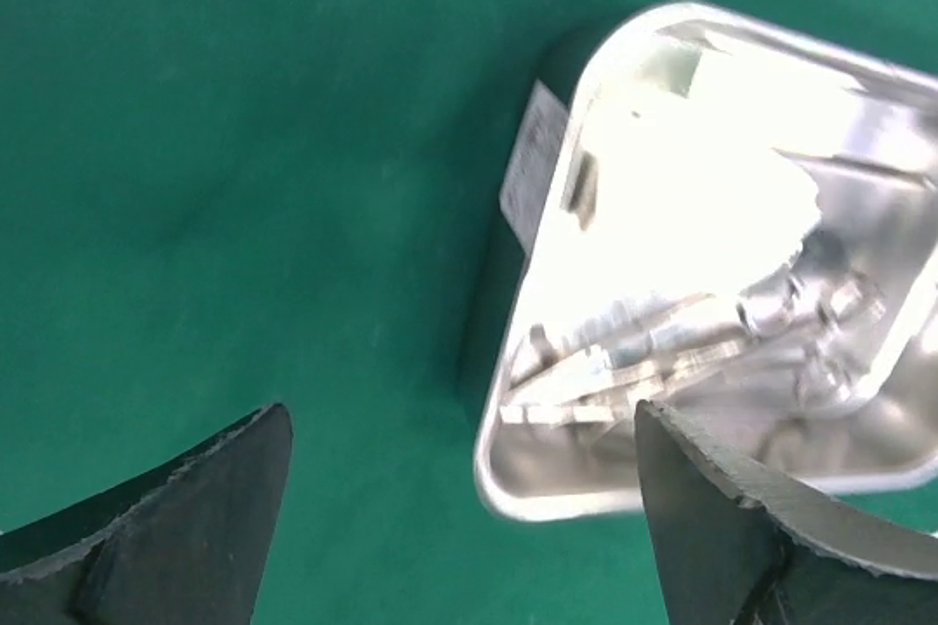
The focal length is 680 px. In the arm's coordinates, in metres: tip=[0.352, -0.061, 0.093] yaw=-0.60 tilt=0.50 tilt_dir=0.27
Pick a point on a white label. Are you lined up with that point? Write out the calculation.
White label: pixel (542, 132)
Spot straight below the gripper: (392, 273)
Gap right in the picture ≈ 0.040 m
Gap up in the picture ≈ 0.046 m
Picture right, in the arm's axes = (cos(yaw), sin(yaw)) = (cos(-0.60), sin(-0.60)) = (0.825, -0.565)
Picture up, in the arm's axes = (-sin(yaw), cos(yaw)) = (0.565, 0.825)
Move = gap right × picture right + gap up × picture up = 0.040 × (0.825, -0.565) + 0.046 × (0.565, 0.825) = (0.059, 0.015) m
Target = tip + move = (0.352, -0.061) + (0.059, 0.015) = (0.411, -0.046) m
Length of the move = √(0.059² + 0.015²) = 0.061 m
Lined up (within 0.02 m)? 0.061 ≥ 0.02, so no
